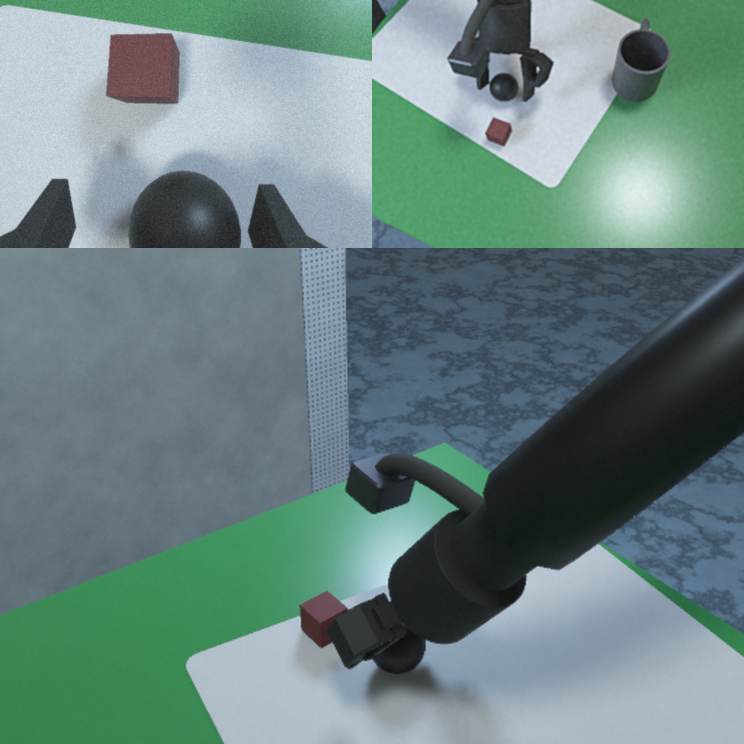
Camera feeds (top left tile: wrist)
What's the range from the camera to the cube at (x=144, y=68)? Reply in plain English.
About 9.8 cm from the camera.
Where do I need to move, side to side and up and down, to be pointing at the cube at (x=144, y=68)? Reply in plain English.
About 0.8 cm to the left and 4.1 cm up.
